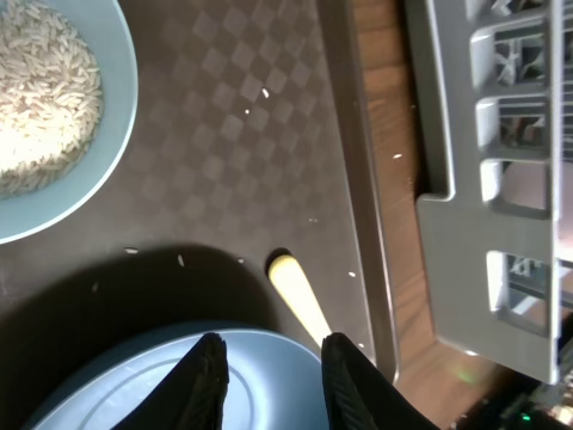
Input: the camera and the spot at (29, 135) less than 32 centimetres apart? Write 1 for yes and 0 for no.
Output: 1
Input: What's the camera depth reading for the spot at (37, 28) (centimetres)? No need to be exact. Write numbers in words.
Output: sixteen centimetres
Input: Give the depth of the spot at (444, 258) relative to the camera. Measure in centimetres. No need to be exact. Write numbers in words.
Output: thirty-two centimetres
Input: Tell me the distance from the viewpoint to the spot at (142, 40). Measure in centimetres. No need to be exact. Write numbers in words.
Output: nineteen centimetres
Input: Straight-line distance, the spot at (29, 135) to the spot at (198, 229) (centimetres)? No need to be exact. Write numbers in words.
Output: ten centimetres
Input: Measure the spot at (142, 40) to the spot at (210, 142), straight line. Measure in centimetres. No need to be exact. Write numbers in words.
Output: six centimetres
